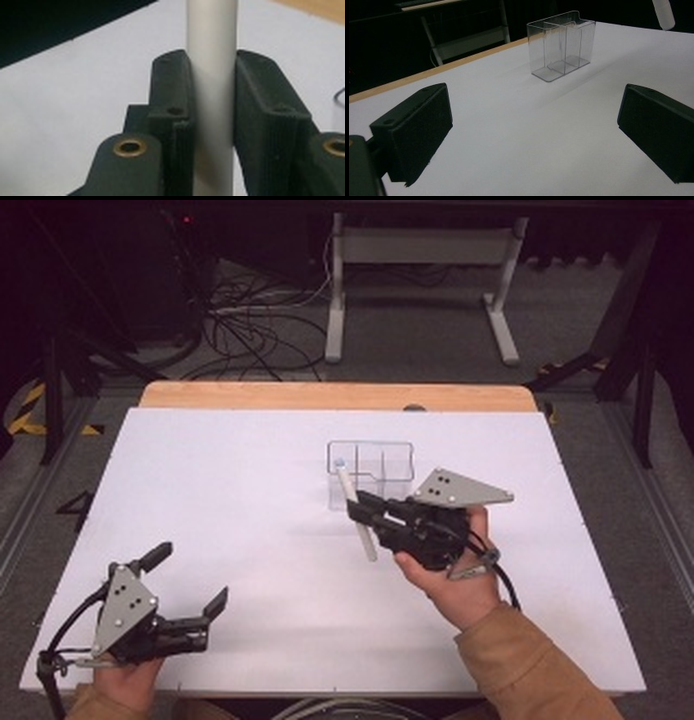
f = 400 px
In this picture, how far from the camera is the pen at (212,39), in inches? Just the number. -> 3.3
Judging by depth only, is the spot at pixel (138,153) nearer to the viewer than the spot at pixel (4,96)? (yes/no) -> yes
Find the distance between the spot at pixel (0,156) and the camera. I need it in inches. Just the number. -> 14.8
